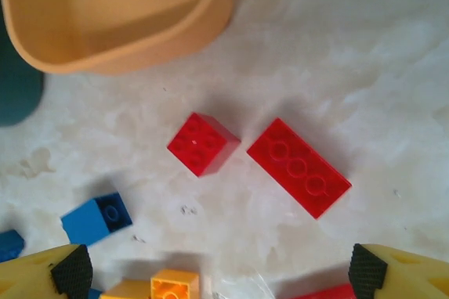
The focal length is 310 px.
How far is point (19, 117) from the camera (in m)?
0.280
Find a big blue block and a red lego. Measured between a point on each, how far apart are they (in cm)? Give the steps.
Big blue block: at (102, 216), depth ≈ 23.6 cm
Red lego: at (286, 157), depth ≈ 20.2 cm
Offset in the image plane ≈ 14.2 cm
Depth offset = 23.6 - 20.2 = 3.4 cm
Distance = √(offset in the image plane² + depth offset²) = √(14.2² + 3.4²) = 14.6 cm
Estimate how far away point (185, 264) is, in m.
0.248
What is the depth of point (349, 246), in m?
0.210
